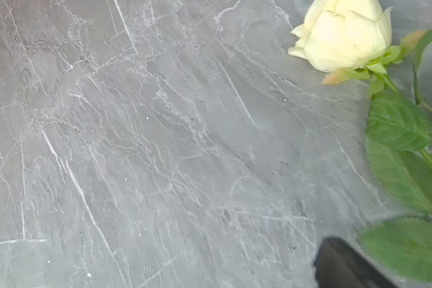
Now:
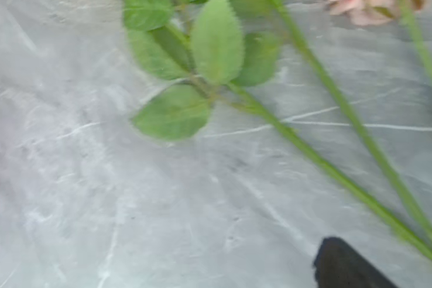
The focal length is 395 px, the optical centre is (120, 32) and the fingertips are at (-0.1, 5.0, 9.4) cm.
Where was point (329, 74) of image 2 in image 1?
out of view
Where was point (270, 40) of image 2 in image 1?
out of view
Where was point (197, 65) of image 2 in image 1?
out of view
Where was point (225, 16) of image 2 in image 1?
out of view
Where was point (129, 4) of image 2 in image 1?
[378, 114]
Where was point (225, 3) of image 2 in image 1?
out of view
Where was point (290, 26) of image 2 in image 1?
out of view
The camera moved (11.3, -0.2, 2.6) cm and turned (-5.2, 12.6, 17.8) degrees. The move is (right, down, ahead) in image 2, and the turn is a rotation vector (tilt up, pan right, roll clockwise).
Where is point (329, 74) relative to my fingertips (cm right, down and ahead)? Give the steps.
Match in image 1: out of view, so can't triangulate
Depth by eye ≈ 24.9 cm
Right of the camera = (x − centre x) × depth ÷ focal length = (329 − 120) × 24.9 ÷ 395 = 13.2 cm
Down from the camera = (y − centre y) × depth ÷ focal length = (74 − 32) × 24.9 ÷ 395 = 2.6 cm
From the fingertips = (right, down, depth) − fingertips = (13.2, 2.6, 24.9) − (-0.1, 5.0, 9.4) = (13.3, -2.4, 15.5) cm
Between the fingers? no
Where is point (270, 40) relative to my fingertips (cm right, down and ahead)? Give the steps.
Match in image 1: out of view, so can't triangulate
Depth by eye ≈ 26.3 cm
Right of the camera = (x − centre x) × depth ÷ focal length = (270 − 120) × 26.3 ÷ 395 = 10.0 cm
Down from the camera = (y − centre y) × depth ÷ focal length = (40 − 32) × 26.3 ÷ 395 = 0.5 cm
From the fingertips = (right, down, depth) − fingertips = (10.0, 0.5, 26.3) − (-0.1, 5.0, 9.4) = (10.1, -4.5, 16.9) cm
Between the fingers? no
